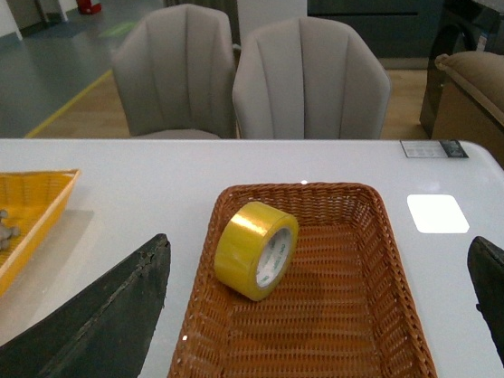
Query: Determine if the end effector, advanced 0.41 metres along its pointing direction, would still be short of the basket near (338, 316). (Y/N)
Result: N.
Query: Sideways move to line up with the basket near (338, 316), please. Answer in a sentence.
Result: Measured sideways from the fingers, the position of the basket near (338, 316) is 5.2 centimetres to the right.
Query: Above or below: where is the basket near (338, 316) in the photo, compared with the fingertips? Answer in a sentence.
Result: The basket near (338, 316) appears below the fingertips in the photo.
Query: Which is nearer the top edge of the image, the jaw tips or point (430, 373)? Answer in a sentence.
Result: The jaw tips are nearer the top of the image than point (430, 373).
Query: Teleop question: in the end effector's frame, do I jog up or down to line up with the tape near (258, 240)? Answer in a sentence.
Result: In the tool frame, pointing straight at the tape near (258, 240) requires the gripper to move down.
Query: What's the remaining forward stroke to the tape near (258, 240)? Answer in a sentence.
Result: In the gripper's forward direction, the gap from the tips to the tape near (258, 240) measures 24.3 centimetres.
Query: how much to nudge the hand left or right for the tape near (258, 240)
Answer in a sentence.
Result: Laterally, the tape near (258, 240) lies away from the gripper tips by 4.5 centimetres to the left.
